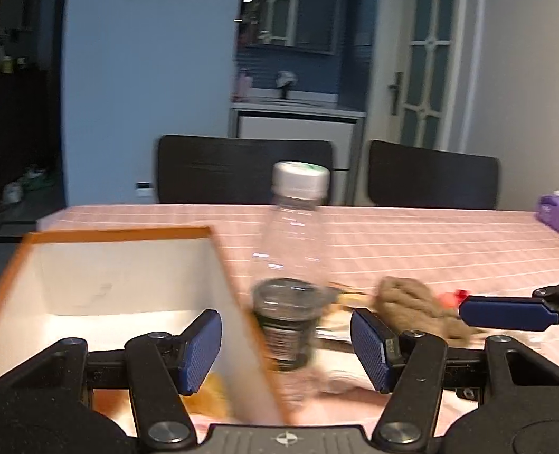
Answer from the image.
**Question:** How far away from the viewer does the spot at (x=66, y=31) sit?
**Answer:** 5.4 feet or so.

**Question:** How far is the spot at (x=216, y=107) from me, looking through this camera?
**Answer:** Around 6.5 feet.

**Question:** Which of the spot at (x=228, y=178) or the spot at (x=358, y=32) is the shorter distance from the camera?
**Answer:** The nearer one is the spot at (x=228, y=178).

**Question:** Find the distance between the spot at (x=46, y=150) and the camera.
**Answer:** It's roughly 10.7 feet from the lens.

